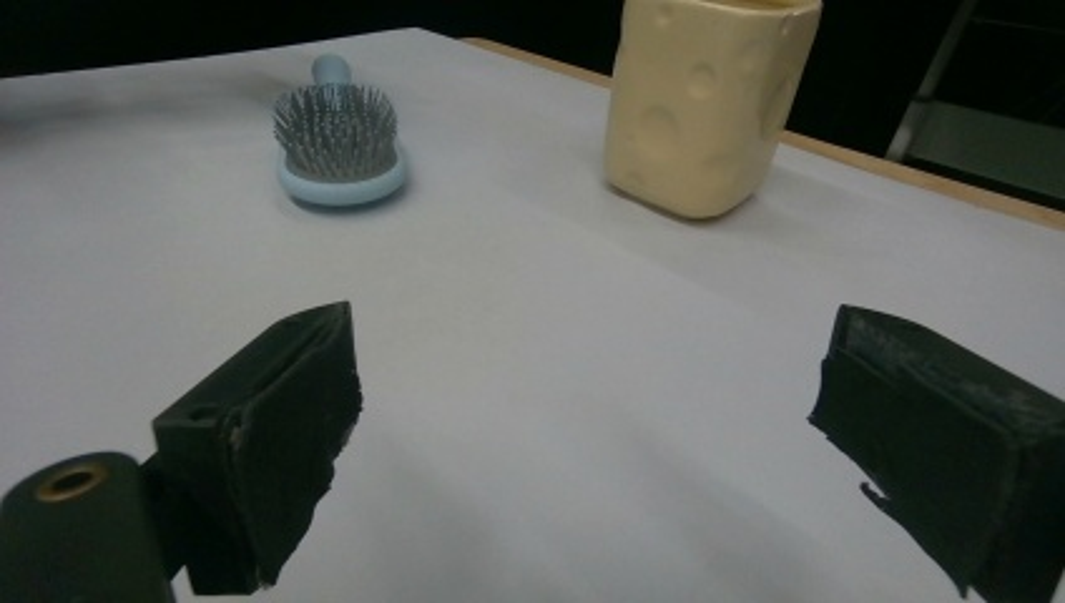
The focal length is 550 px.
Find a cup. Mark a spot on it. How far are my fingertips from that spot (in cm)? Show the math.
Where the fingertips would meet: at (574, 332), depth ≈ 11.2 cm
Cup: at (712, 54), depth ≈ 25.7 cm
Ahead = object depth - fingertip depth = 25.7 - 11.2 = 14.5 cm
Right of the fingertips ≈ 7.7 cm
Down from the fingertips ≈ -12.3 cm
Distance = sqrt(ahead^2 + right^2 + down^2) = sqrt(14.5^2 + 7.7^2 + (-12.3)^2) = 20.5 cm
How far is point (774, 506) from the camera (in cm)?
16.9
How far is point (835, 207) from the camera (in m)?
0.341
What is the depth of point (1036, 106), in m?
1.294
